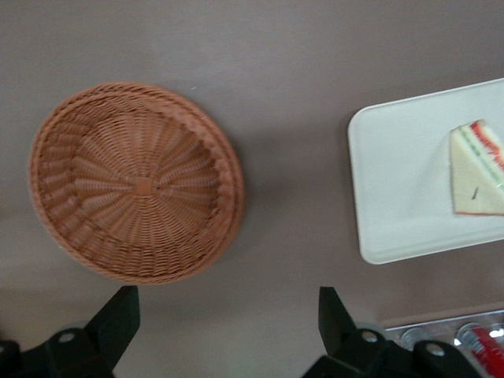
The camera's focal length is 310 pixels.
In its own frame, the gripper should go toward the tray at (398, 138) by 0.233 metres to the right and 0.085 metres up.
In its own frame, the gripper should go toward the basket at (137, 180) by 0.160 metres to the left and 0.022 metres up.
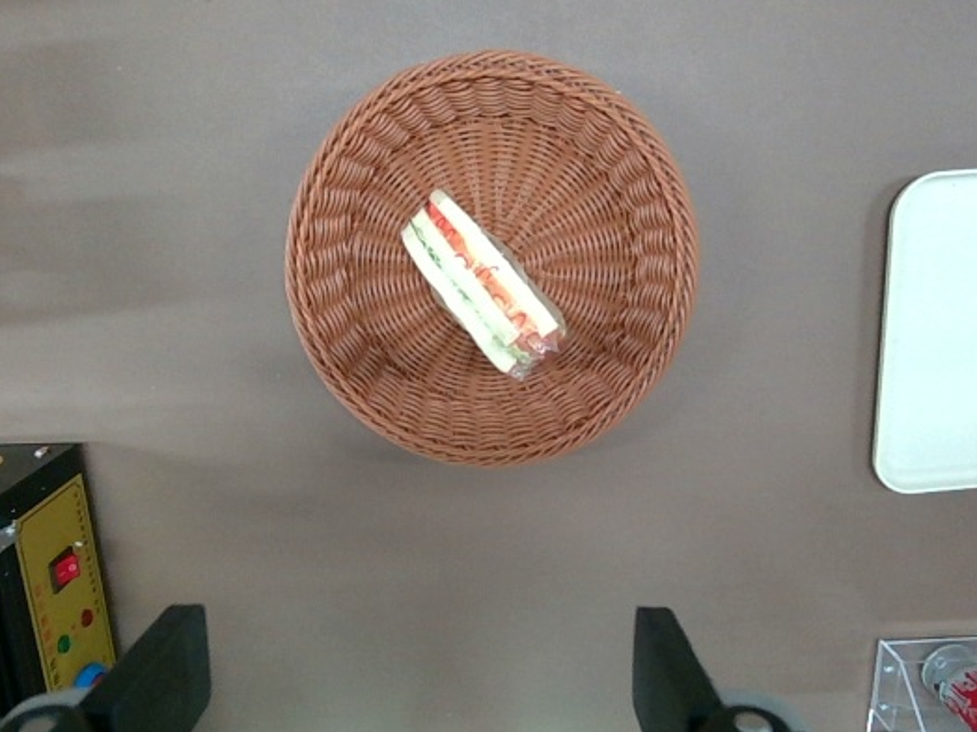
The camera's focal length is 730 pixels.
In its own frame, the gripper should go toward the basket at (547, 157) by 0.063 metres to the right and 0.157 metres up.
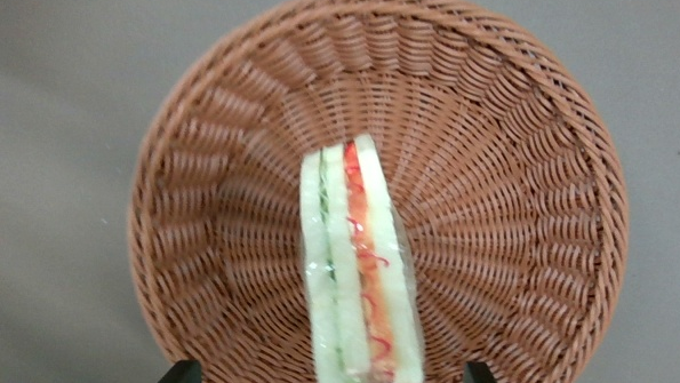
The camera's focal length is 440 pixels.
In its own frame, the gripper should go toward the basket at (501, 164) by 0.099 metres to the right and 0.071 metres up.
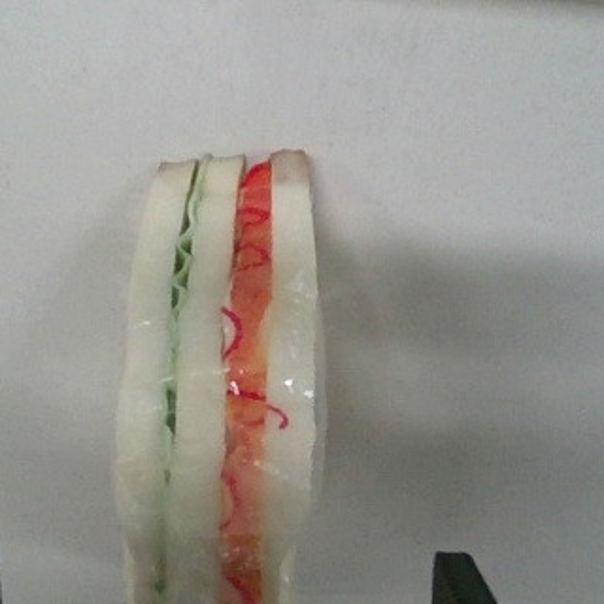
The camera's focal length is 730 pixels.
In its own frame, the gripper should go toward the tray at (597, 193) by 0.112 metres to the right and 0.082 metres up.
